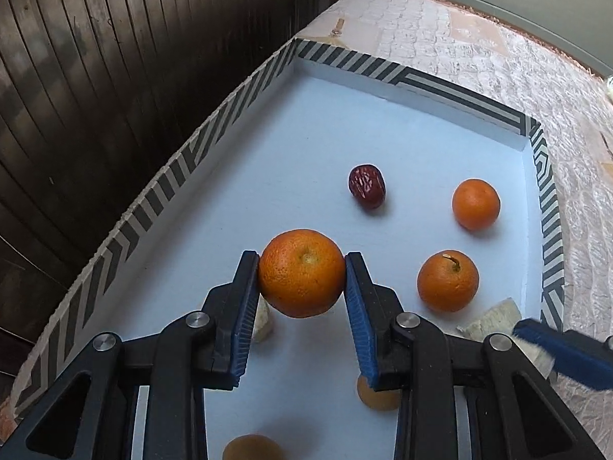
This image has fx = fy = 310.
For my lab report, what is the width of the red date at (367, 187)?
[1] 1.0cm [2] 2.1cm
[2]
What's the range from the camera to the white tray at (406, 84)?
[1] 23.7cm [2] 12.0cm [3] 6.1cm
[1]
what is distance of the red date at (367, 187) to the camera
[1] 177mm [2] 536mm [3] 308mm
[1]
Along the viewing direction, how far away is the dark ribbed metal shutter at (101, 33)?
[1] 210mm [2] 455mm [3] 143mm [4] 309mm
[1]
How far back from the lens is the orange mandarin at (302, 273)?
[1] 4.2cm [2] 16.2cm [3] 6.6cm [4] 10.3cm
[4]
